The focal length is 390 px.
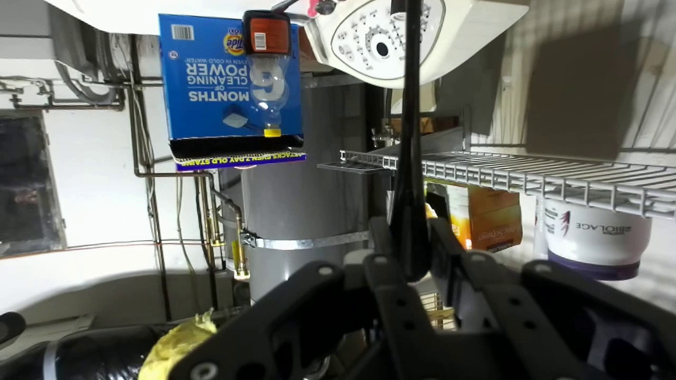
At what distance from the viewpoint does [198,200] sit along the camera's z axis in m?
2.310

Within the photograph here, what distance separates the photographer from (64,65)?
1.681 meters

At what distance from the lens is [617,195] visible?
1.168ft

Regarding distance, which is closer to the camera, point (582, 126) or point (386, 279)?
point (386, 279)

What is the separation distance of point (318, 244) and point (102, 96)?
1597 mm

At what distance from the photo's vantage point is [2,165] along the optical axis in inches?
80.16

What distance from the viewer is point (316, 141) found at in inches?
52.55

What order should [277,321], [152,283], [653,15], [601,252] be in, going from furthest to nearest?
[152,283] → [653,15] → [601,252] → [277,321]

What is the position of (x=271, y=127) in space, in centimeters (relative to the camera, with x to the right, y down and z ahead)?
(-15.9, -14.9, 88.4)

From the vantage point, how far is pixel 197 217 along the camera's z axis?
2.333m

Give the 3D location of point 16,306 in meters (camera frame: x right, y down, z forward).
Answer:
(-1.783, 0.624, 2.128)

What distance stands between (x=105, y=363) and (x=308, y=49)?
1.568 meters

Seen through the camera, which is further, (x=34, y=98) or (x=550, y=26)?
(x=34, y=98)

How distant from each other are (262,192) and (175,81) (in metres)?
0.618

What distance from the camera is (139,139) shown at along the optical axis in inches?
86.18

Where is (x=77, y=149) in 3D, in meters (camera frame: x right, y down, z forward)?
(-1.441, -0.241, 2.124)

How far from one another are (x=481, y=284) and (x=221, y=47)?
0.854 m

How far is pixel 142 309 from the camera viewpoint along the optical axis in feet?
7.585

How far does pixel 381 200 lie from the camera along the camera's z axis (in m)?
1.482

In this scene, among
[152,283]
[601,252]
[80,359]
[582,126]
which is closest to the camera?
[601,252]

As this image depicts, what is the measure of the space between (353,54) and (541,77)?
390 millimetres

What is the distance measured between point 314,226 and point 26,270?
1831mm

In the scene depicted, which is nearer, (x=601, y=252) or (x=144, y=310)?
(x=601, y=252)
